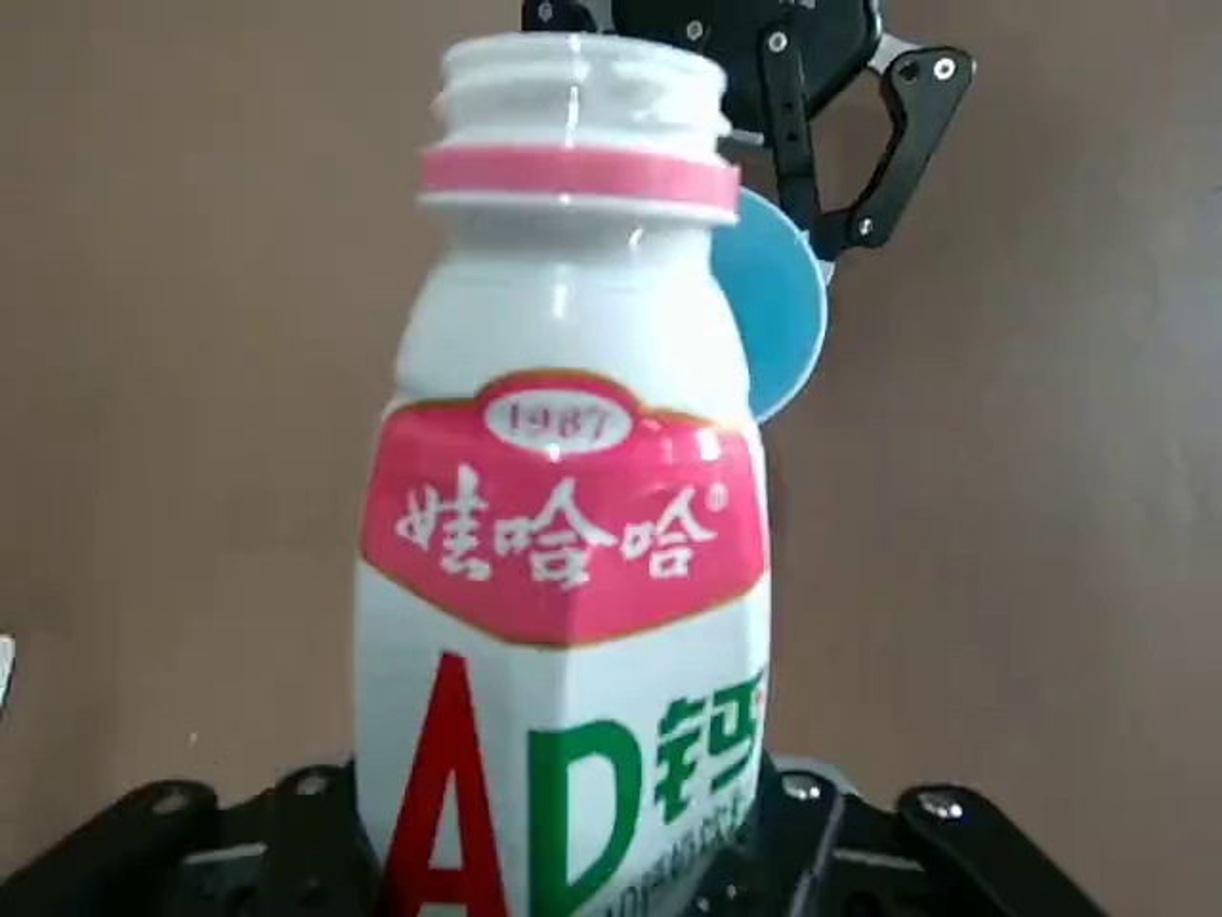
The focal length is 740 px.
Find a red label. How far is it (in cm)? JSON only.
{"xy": [562, 514], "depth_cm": 7.5}
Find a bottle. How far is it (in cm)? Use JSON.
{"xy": [562, 568], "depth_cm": 7.5}
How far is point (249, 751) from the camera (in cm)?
24.7
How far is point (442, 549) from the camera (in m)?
0.077
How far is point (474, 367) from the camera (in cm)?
7.9
